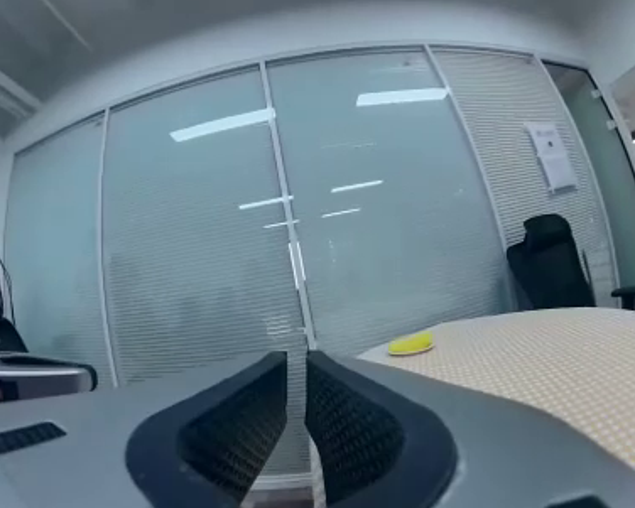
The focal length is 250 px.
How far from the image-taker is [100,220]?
1.17 meters

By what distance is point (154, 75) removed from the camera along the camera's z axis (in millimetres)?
1258

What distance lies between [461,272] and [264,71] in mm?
1588

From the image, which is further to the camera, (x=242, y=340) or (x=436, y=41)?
(x=436, y=41)

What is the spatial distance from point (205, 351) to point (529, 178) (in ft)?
6.79

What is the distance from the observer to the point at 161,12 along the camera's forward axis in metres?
1.28

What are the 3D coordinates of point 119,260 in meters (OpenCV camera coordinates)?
(-1.078, 0.060, 1.167)

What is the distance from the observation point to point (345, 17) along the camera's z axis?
4.399 feet

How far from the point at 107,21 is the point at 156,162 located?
173.8cm

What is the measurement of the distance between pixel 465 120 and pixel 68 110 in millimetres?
2777

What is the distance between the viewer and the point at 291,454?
44.44 inches

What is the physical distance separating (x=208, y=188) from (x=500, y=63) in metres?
2.20

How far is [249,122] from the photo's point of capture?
1259 millimetres

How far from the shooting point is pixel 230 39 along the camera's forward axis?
1.29m

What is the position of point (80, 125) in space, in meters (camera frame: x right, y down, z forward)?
(-1.653, -0.866, 1.215)

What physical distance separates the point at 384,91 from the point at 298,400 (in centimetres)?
172.7

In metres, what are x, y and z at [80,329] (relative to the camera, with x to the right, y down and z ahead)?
(-1.361, 0.484, 1.121)

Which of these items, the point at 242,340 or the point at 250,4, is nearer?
the point at 242,340

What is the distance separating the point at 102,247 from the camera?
45.82 inches

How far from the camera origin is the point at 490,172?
128.1 cm
